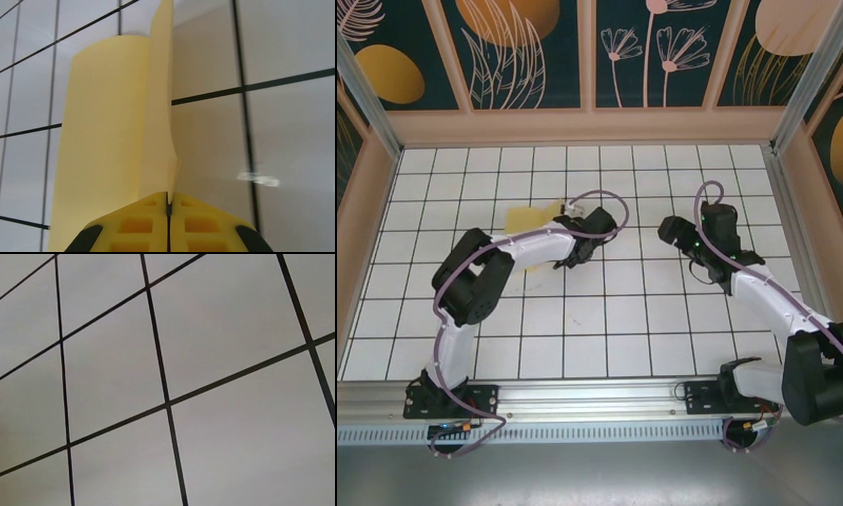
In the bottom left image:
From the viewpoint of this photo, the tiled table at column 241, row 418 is 22.2 cm away.
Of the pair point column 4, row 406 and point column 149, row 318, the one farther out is point column 4, row 406.
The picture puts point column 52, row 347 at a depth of 35.0 cm.
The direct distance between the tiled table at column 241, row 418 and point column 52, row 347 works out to 20.3 cm.
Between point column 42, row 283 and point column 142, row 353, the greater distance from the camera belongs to point column 42, row 283.
